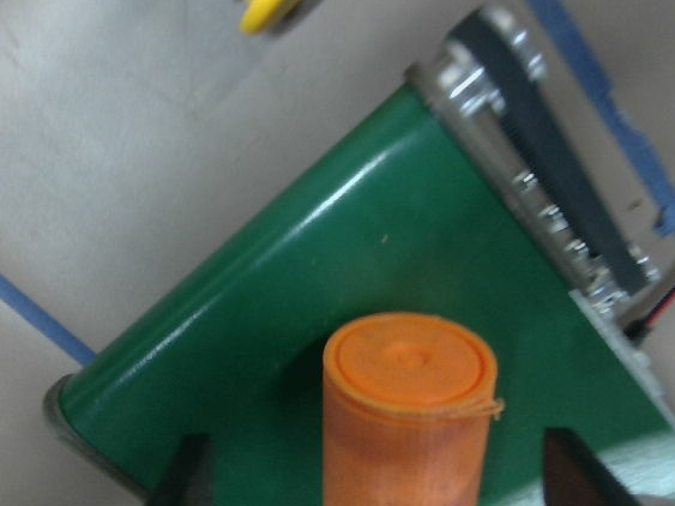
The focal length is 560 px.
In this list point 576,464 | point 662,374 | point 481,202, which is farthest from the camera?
point 662,374

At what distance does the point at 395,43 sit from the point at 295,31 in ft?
0.121

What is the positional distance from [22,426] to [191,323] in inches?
6.28

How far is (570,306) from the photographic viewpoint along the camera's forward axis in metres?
0.167

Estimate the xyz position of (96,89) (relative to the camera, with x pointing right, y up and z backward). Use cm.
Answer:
(-9.1, 6.2, -20.7)

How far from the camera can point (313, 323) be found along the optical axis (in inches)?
6.55

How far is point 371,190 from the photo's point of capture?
15.1 cm

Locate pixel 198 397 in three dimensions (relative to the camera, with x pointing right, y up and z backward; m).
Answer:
(-0.044, -0.045, -0.175)

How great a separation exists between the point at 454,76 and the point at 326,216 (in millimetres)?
50

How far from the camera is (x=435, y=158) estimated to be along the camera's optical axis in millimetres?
149

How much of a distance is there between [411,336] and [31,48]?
0.171 meters

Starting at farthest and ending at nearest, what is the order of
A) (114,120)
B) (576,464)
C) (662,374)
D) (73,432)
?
(662,374), (114,120), (73,432), (576,464)

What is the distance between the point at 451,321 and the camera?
0.167 m

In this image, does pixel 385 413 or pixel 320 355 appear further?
pixel 320 355

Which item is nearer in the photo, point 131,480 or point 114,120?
point 131,480

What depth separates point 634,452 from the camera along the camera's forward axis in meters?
0.190

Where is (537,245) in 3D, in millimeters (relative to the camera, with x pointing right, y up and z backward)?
(57, 2, -159)

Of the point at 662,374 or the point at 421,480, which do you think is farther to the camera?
the point at 662,374

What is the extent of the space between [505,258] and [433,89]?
5.2cm

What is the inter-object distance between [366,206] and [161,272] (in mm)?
120

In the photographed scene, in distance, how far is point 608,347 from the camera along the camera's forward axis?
17.3 centimetres

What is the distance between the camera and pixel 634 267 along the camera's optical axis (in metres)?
0.196

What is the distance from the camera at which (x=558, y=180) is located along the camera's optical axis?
16.4 centimetres
